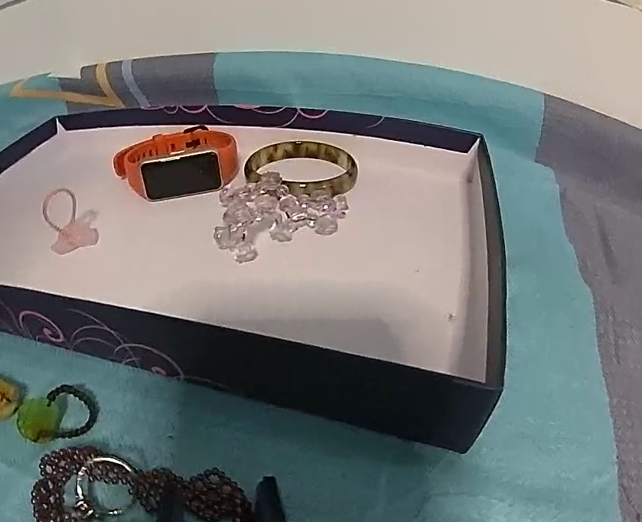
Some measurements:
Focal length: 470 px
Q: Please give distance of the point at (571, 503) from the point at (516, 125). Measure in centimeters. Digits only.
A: 28
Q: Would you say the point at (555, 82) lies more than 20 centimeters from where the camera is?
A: Yep
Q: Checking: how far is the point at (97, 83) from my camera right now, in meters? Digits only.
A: 0.39
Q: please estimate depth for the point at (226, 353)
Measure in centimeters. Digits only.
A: 13
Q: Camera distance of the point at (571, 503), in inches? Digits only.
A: 5
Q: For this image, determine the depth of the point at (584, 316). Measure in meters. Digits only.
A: 0.18
